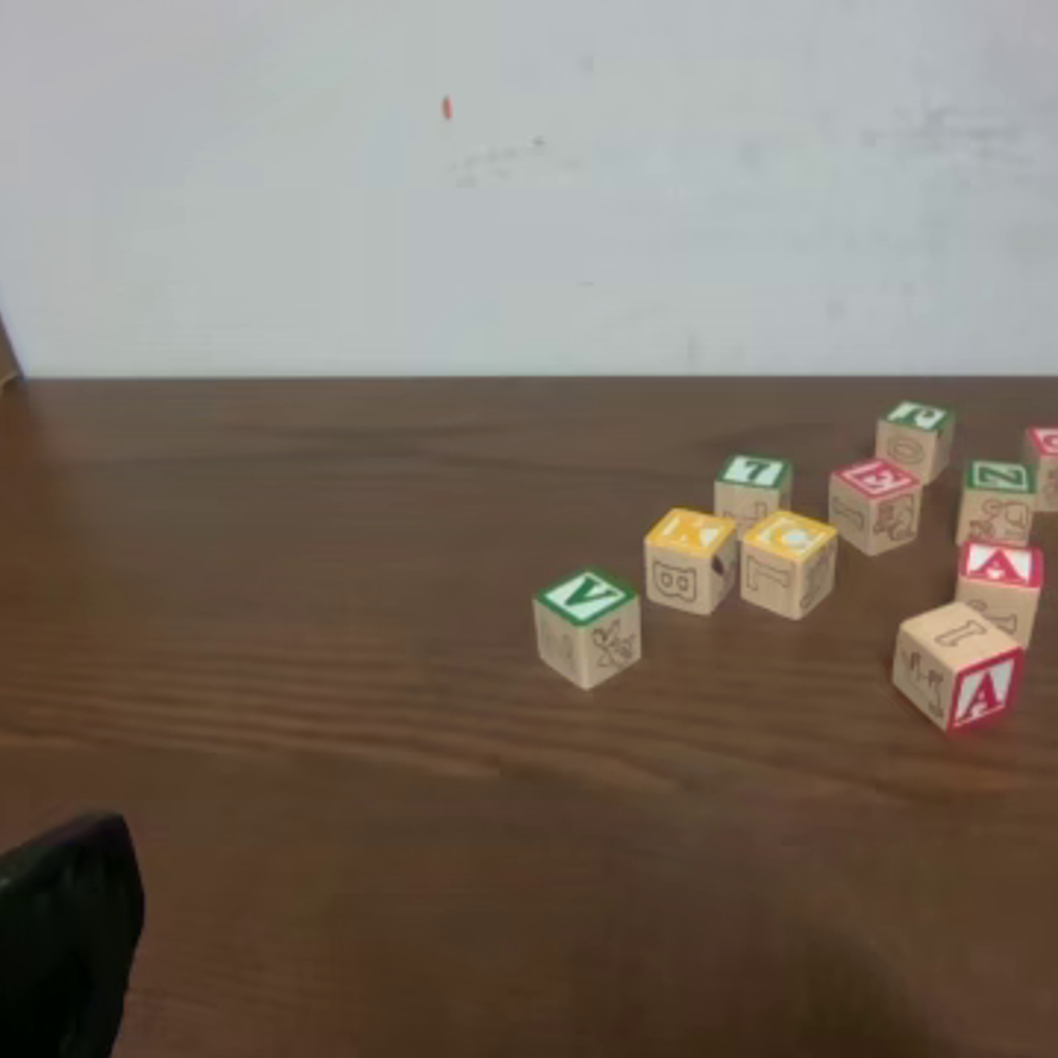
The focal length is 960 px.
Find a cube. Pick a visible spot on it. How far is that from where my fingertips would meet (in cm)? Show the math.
Where the fingertips would meet: pixel (591, 867), depth ≈ 9.5 cm
Cube: pixel (956, 656), depth ≈ 32.2 cm
Ahead = object depth - fingertip depth = 32.2 - 9.5 = 22.7 cm
Right of the fingertips ≈ 12.1 cm
Down from the fingertips ≈ 0.9 cm
Distance = √(ahead² + right² + down²) = √(22.7² + 12.1² + 0.9²) = 25.7 cm
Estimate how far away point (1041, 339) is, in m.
0.578
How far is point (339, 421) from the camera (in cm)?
59.5
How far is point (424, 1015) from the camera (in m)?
0.257
